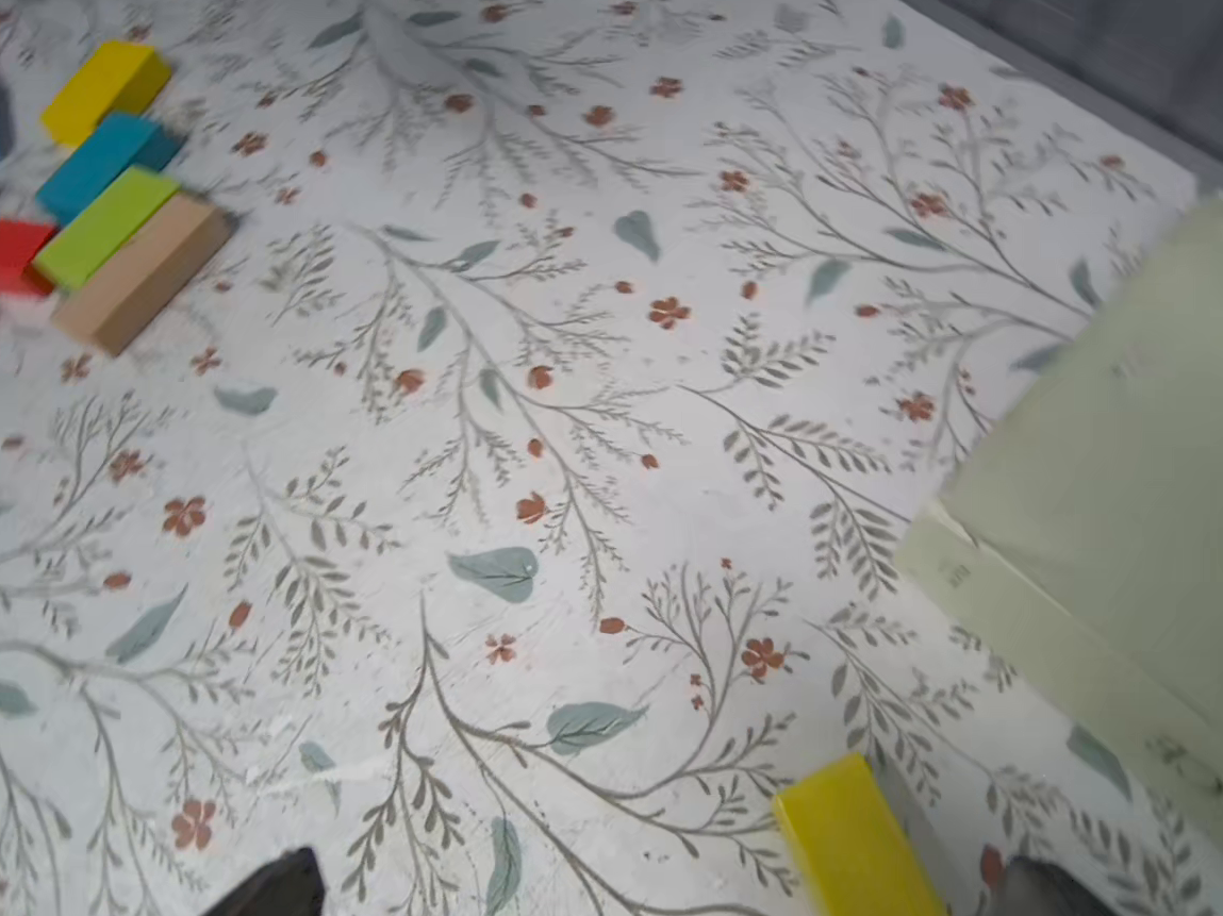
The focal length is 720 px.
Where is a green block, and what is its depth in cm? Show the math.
Location: (78, 250)
Opposite edges: (51, 278), (156, 173)
Size in the image = sqrt((156 - 51)^2 + (278 - 173)^2) = 148 px
Physical size ≈ 6.4 cm
Distance from the camera = focal length * physical size / size in the image = 720 * 6.4 / 148 = 31.1 cm
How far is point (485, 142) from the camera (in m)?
0.358
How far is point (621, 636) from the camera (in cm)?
24.1
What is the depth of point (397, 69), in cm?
38.8
